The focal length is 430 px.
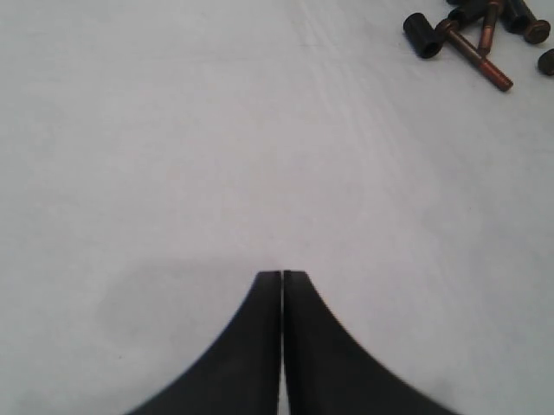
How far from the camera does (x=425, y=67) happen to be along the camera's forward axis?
0.326 metres

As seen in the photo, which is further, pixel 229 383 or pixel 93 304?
pixel 93 304

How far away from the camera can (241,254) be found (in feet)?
0.737

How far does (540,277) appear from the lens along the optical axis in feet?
0.772

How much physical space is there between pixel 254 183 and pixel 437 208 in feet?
0.357

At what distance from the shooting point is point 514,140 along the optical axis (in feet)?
0.966

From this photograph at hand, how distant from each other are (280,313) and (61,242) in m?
0.162

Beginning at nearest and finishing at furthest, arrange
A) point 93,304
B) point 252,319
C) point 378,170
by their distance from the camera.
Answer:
point 252,319 → point 93,304 → point 378,170

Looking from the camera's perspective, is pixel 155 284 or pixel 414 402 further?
pixel 155 284

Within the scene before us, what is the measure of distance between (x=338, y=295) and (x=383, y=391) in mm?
156

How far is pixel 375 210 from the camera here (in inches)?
9.76

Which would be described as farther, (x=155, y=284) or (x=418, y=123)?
(x=418, y=123)

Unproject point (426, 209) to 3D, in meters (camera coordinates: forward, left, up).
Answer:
(0.252, -0.087, -0.012)

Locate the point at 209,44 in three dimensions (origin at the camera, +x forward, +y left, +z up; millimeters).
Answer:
(318, 50, 107)

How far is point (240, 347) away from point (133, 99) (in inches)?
9.30

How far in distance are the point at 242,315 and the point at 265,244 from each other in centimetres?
13.9

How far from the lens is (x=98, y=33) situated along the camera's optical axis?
0.313 meters

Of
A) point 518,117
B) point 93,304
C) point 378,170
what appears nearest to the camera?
point 93,304

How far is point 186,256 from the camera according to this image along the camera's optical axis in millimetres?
221

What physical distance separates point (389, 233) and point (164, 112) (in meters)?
0.159

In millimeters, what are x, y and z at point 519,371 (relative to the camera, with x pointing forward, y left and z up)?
(205, -115, -87)

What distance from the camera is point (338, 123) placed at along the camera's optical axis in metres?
0.283

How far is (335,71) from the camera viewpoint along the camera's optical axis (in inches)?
12.24
